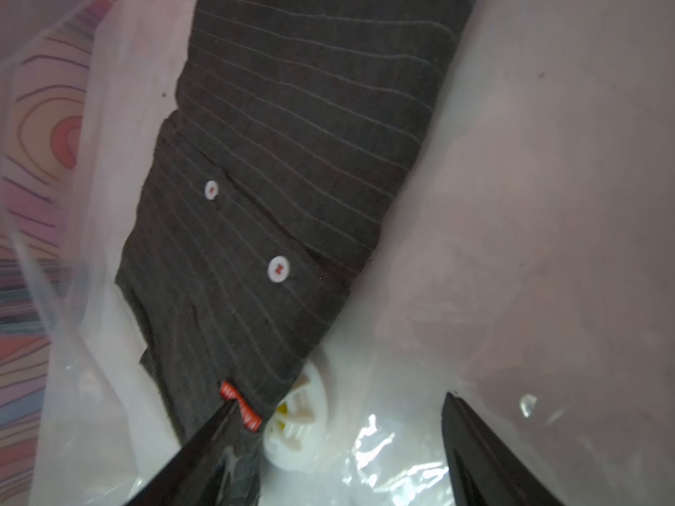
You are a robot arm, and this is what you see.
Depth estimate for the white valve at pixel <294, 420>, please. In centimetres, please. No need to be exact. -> The white valve at pixel <294, 420> sits about 14 centimetres away.
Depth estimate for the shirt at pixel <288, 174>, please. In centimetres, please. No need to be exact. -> The shirt at pixel <288, 174> sits about 15 centimetres away.
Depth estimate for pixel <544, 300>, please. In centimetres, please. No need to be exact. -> Pixel <544, 300> sits about 10 centimetres away.
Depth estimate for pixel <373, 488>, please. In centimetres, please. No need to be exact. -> Pixel <373, 488> sits about 12 centimetres away.
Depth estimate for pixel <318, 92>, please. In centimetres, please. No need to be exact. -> Pixel <318, 92> sits about 15 centimetres away.
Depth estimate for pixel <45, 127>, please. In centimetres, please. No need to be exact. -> Pixel <45, 127> sits about 46 centimetres away.
